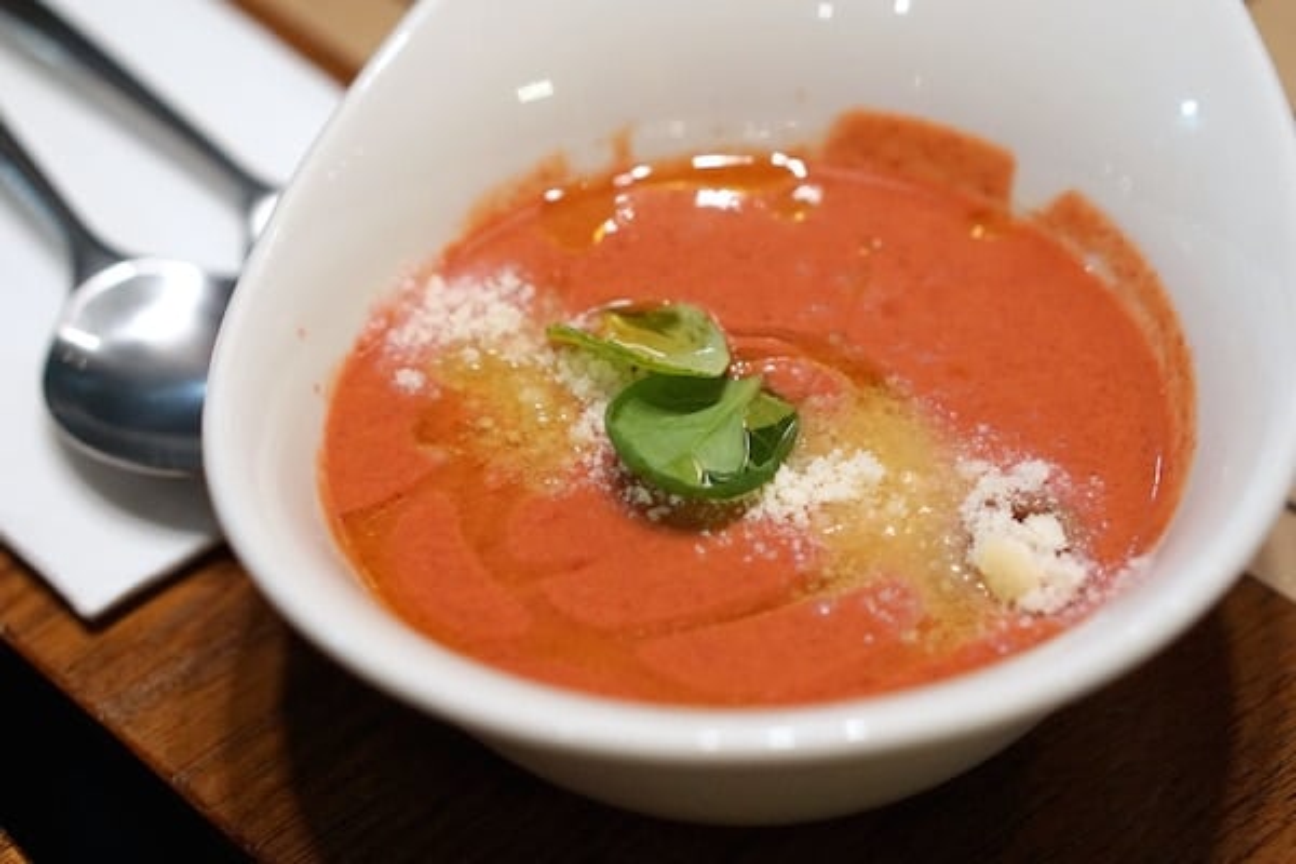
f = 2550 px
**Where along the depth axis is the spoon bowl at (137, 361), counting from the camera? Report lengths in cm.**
about 49.5 cm

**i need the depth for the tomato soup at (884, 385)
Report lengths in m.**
about 0.449 m

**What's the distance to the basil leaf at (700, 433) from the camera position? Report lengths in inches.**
about 16.6 in

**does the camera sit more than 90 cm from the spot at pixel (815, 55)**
no

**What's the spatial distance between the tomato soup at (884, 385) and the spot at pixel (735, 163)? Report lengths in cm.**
about 7.3 cm

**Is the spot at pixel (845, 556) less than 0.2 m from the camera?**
no

